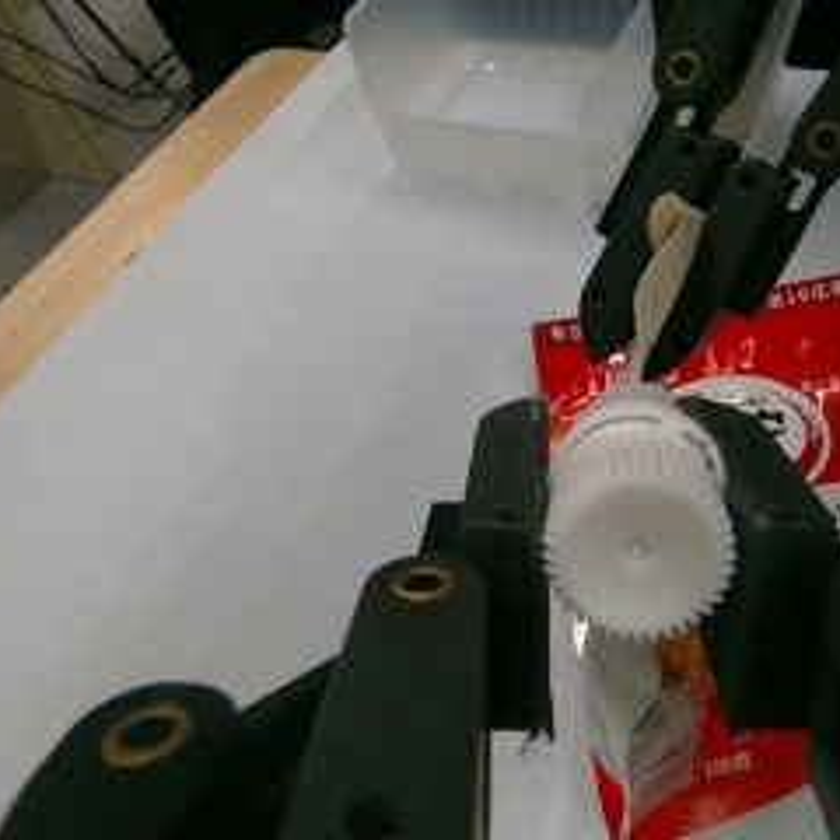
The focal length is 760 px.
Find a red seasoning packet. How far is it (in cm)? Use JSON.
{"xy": [796, 362], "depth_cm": 34.0}
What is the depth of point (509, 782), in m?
0.261
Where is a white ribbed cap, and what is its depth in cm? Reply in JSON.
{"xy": [642, 544], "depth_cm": 7.7}
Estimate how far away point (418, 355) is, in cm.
38.0
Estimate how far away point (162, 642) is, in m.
0.305
